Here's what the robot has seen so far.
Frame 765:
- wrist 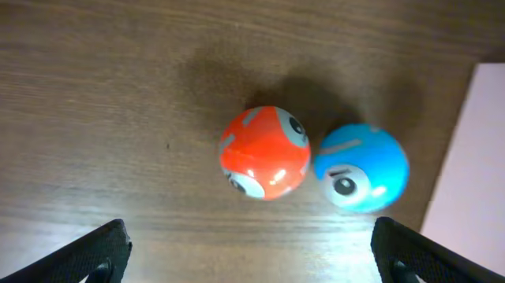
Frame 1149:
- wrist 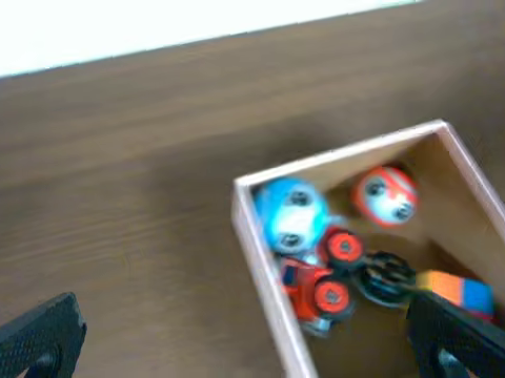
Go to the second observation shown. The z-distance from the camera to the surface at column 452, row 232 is 0.319 m.
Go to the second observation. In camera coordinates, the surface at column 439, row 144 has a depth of 0.299 m.
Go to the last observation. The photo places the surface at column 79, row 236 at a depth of 0.336 m.
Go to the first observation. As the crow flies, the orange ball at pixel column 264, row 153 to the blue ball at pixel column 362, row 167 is 0.059 m.
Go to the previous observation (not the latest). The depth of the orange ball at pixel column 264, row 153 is 0.144 m.
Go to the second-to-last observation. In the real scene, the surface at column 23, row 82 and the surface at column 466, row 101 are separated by 0.326 m, point to point.
